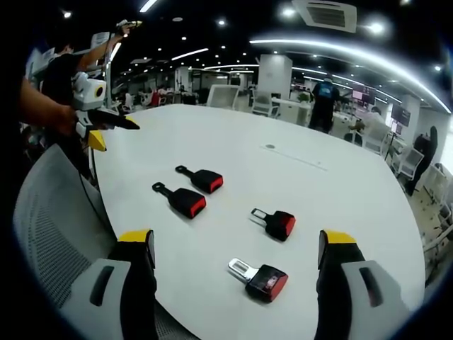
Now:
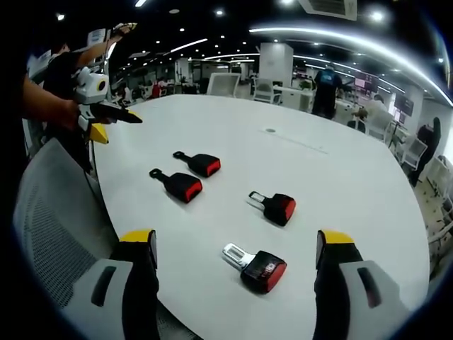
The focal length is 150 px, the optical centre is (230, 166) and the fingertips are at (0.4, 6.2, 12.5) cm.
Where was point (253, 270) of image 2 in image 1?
[257, 283]
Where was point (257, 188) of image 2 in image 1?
[259, 205]
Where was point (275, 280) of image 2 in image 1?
[278, 291]
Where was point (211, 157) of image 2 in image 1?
[214, 174]
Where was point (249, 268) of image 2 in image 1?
[254, 280]
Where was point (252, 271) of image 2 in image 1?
[257, 283]
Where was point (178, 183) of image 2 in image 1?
[182, 199]
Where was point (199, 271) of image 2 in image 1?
[206, 284]
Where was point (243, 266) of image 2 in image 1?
[247, 279]
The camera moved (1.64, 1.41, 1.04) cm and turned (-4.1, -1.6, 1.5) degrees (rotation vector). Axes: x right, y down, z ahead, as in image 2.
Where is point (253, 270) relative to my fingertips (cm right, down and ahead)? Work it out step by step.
Same point in image 1: (257, 283)
Lens distortion: too large to triangulate
Depth ~ 15.1 cm
Right of the camera ~ 2.7 cm
Down from the camera ~ 12.9 cm
From the fingertips = (right, down, depth) - fingertips = (2.7, 12.9, 15.1) - (0.4, 6.2, 12.5) = (2.3, 6.7, 2.6) cm
Between the fingers? no
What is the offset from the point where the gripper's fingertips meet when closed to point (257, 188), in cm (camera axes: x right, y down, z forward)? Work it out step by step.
Same point in image 1: (259, 205)
Lens distortion: small
With the camera's turn undone = (259, 205) rotated by (4.1, 1.6, -1.5) degrees = (264, 193)
Disparity in x = 264 - 257 = 7 px, too small to triangulate
Depth ~ 31.7 cm
Right of the camera = (x - centre x) * depth / focal length = (257 - 230) * 31.7 / 150 = 5.7 cm
Down from the camera = (y - centre y) * depth / focal length = (188 - 166) * 31.7 / 150 = 4.6 cm
From the fingertips = (right, down, depth) - fingertips = (5.7, 4.6, 31.7) - (0.4, 6.2, 12.5) = (5.3, -1.6, 19.2) cm
Between the fingers? no
